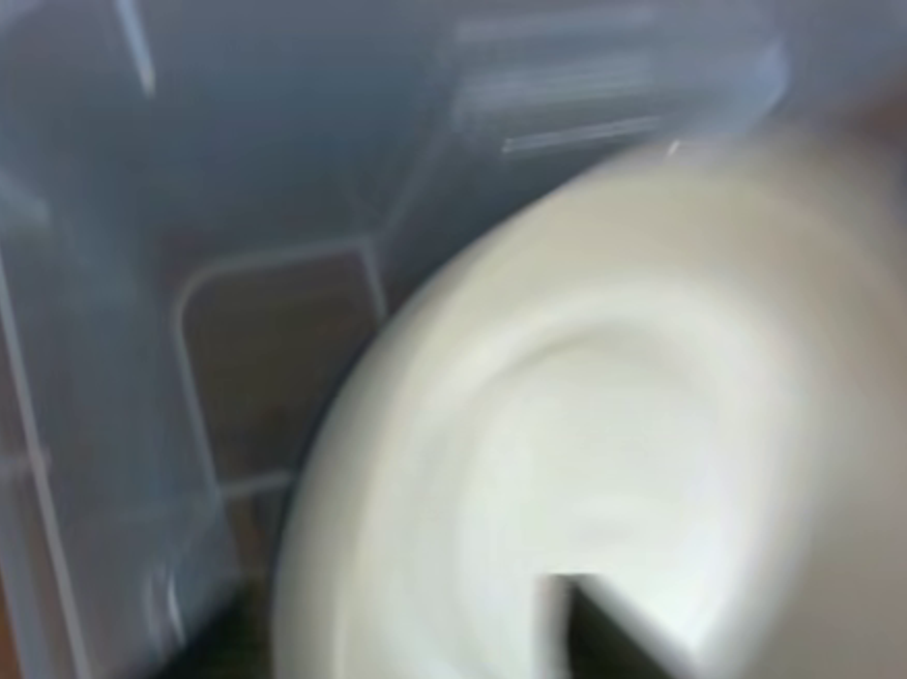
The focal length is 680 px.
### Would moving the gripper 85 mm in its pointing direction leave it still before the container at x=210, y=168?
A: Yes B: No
A

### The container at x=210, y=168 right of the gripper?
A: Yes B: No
B

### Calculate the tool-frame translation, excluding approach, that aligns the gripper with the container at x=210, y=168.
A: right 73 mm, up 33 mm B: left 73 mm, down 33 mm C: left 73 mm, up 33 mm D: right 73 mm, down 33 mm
C

